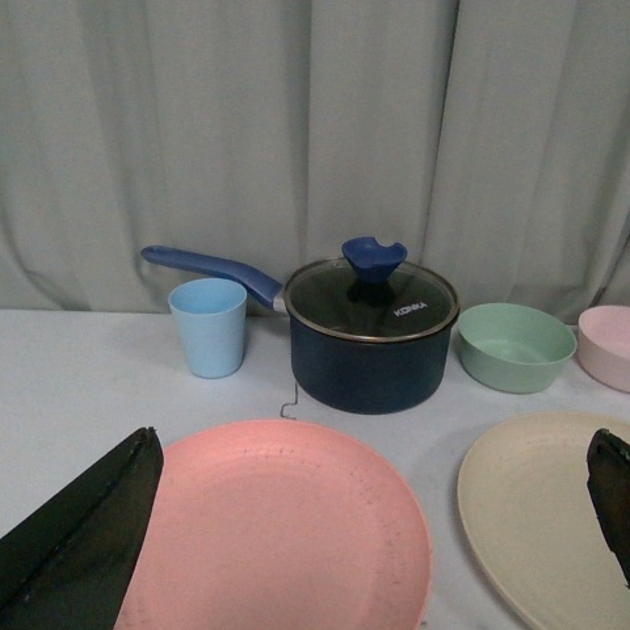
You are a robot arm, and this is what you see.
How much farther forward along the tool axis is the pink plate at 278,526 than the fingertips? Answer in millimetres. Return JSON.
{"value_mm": 181}
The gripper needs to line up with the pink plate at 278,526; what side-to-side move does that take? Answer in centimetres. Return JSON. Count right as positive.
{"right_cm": -3.6}
